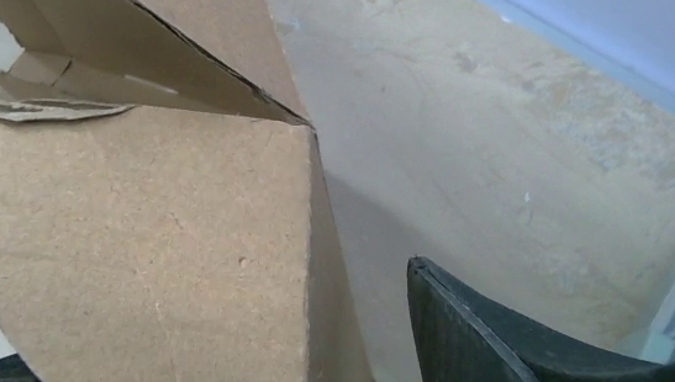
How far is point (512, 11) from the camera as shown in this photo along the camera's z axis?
49.6 cm

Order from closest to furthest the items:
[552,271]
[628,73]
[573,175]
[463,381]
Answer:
1. [463,381]
2. [552,271]
3. [573,175]
4. [628,73]

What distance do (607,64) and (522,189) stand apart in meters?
0.154

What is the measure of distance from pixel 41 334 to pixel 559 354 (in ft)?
0.223

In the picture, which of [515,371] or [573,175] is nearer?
[515,371]

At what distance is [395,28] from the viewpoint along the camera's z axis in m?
0.490

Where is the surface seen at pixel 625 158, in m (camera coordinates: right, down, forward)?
(0.221, -0.026, 0.418)

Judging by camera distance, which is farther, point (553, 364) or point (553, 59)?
point (553, 59)

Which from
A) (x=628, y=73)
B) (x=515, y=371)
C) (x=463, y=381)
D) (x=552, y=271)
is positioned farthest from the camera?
(x=628, y=73)

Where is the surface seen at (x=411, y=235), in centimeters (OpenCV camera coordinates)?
(5.3, 3.2, 39.1)

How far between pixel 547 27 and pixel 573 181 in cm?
16.2

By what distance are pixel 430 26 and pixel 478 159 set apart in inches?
5.78

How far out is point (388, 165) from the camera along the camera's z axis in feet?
1.378

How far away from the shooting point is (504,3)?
503 mm

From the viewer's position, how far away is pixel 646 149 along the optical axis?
0.421 metres

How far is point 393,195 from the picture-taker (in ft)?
1.339

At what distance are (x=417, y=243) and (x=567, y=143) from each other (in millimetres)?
149

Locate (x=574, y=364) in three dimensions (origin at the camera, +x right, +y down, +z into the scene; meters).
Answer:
(0.031, 0.022, 0.072)

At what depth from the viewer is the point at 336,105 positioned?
44.9 cm

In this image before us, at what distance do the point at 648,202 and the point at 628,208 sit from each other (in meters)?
0.017

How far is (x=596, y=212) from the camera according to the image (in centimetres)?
39.6

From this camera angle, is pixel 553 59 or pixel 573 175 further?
pixel 553 59

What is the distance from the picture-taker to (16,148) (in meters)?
0.067
